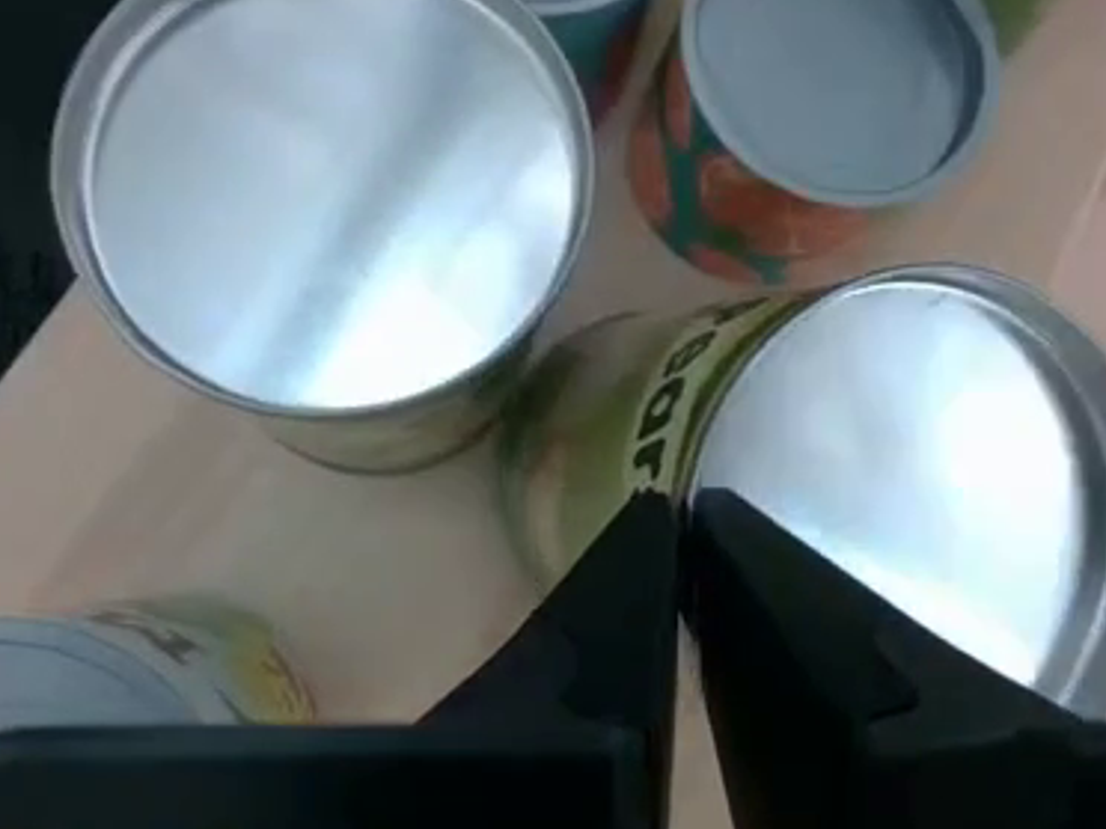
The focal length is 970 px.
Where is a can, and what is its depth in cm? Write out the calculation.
Position in the image: (825, 93)
Edges: (675, 42), (967, 161)
Apparent size = √((967 - 675)² + (161 - 42)²) = 315 px
Real size ≈ 5.8 cm
Distance from the camera = focal length × real size / apparent size = 970 × 5.8 / 315 = 17.9 cm
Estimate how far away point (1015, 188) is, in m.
0.244
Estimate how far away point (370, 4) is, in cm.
12.3
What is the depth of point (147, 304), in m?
0.115
